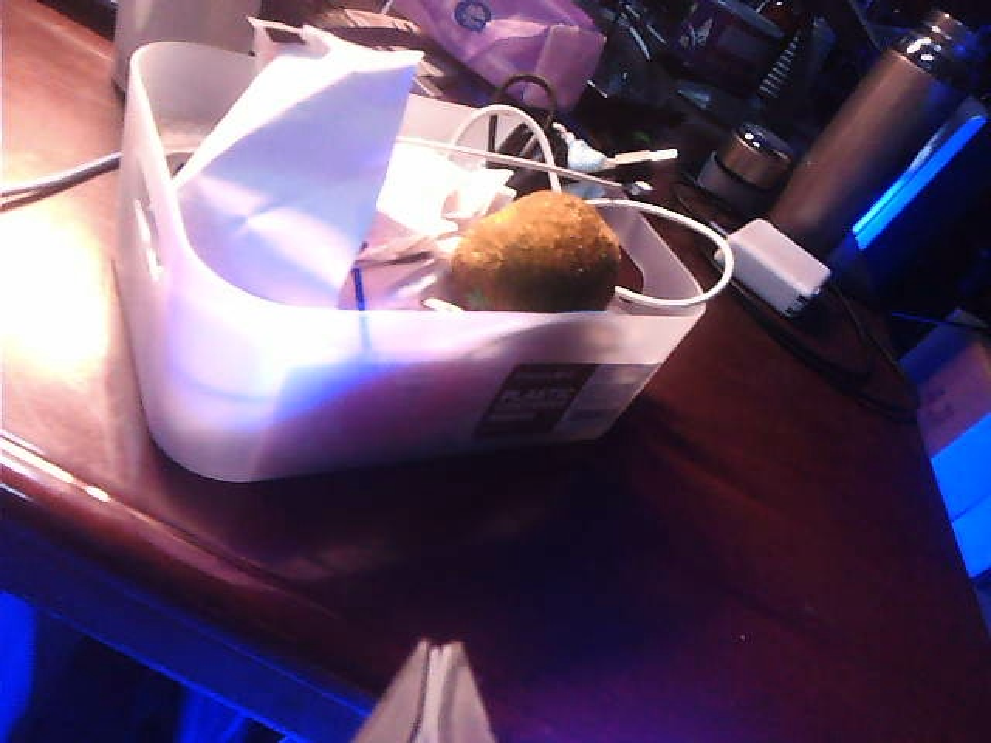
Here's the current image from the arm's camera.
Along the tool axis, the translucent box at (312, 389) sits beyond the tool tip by 5.1 inches.
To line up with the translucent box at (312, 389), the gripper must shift left.
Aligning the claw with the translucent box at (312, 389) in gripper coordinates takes 2.2 inches to the left and 1.4 inches down.
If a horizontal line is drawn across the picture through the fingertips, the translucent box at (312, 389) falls above it.
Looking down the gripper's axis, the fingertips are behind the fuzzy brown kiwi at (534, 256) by 7.3 inches.
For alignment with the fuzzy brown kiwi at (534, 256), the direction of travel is right.
